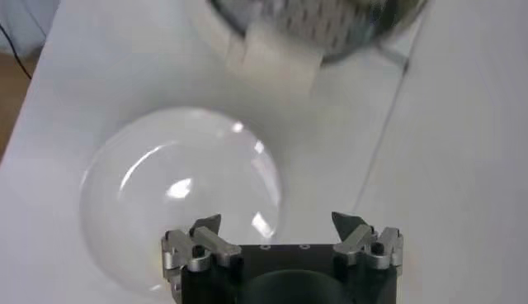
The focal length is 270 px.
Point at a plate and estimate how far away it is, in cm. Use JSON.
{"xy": [177, 194], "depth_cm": 44.6}
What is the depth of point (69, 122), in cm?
38.7
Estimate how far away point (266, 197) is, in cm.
48.5
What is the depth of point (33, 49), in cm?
81.3
